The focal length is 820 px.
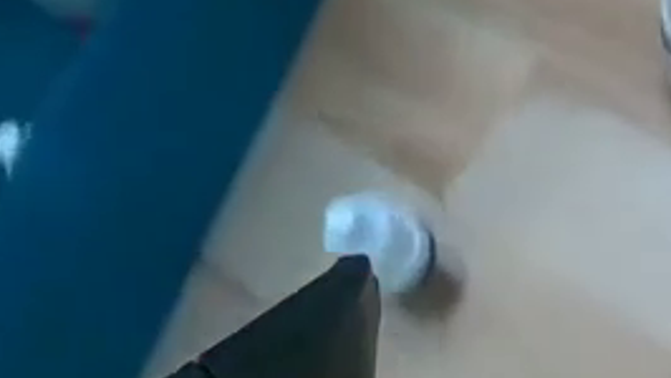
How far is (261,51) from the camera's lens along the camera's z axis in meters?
0.212

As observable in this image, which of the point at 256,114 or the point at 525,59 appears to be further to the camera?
the point at 256,114

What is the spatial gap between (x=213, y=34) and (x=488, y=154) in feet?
0.229

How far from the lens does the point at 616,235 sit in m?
0.176

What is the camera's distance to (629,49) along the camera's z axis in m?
0.189

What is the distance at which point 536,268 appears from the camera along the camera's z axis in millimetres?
182

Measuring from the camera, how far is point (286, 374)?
2.97 inches

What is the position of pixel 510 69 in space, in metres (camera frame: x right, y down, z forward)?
(0.044, -0.030, 0.201)

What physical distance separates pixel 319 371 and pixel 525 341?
10.8cm

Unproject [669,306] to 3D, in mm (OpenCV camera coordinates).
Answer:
(71, 25, 166)

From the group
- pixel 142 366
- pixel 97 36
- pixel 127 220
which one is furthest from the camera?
pixel 142 366

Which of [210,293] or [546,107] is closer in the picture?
[546,107]

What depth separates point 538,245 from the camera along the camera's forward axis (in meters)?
0.183

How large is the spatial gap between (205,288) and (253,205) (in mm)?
24

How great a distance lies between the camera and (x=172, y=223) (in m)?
0.206

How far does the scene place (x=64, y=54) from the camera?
0.261 meters

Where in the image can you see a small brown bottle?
(387, 248)

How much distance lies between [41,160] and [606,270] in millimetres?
116
